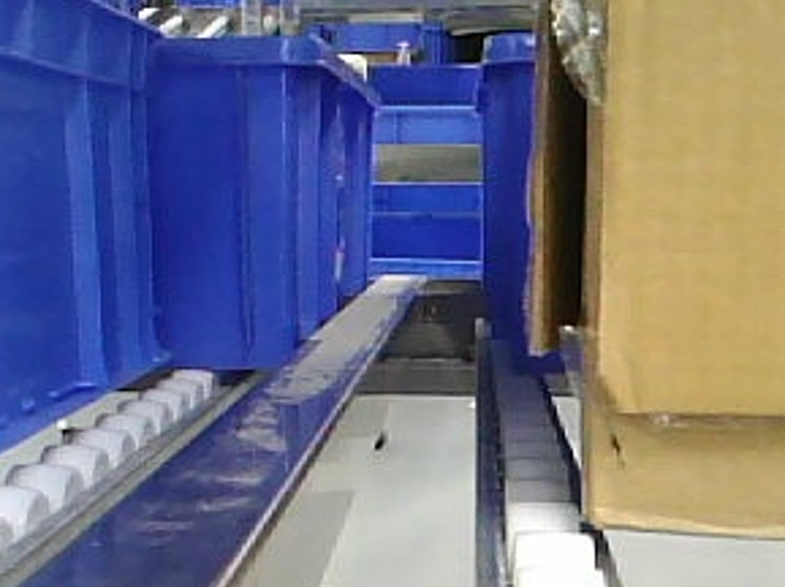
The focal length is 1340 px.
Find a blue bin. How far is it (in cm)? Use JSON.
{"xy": [253, 237], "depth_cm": 67.8}
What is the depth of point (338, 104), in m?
0.808
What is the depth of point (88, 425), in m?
0.548
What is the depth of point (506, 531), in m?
0.386
